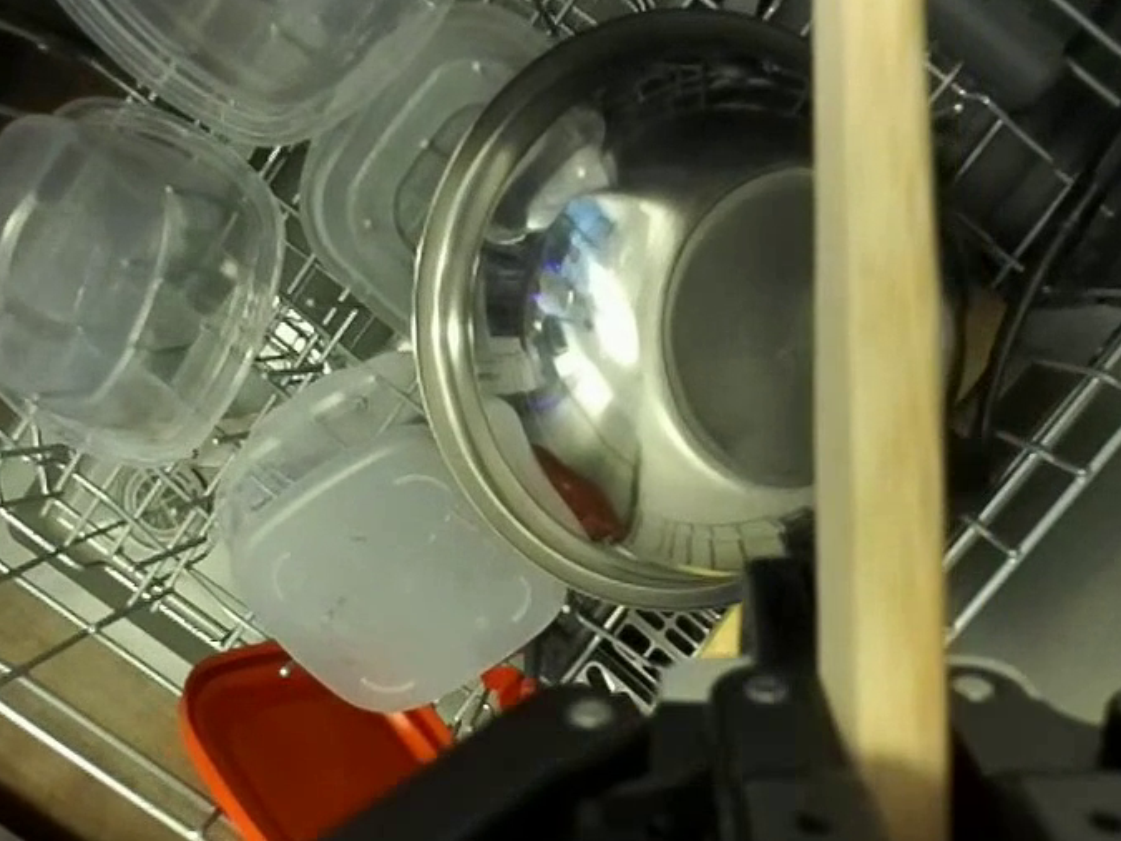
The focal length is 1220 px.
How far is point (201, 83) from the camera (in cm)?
52.9
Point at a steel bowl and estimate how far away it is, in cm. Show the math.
Pixel: (616, 243)
Edge pixels: (612, 22), (612, 600)
Apparent size = 600 - 22 = 578 px
True size ≈ 26.2 cm
Depth = focal length * true size / apparent size = 1220 * 26.2 / 578 = 55.3 cm
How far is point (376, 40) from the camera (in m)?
0.531
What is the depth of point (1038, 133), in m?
0.620
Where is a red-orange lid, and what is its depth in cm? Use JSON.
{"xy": [298, 753], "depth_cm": 63.0}
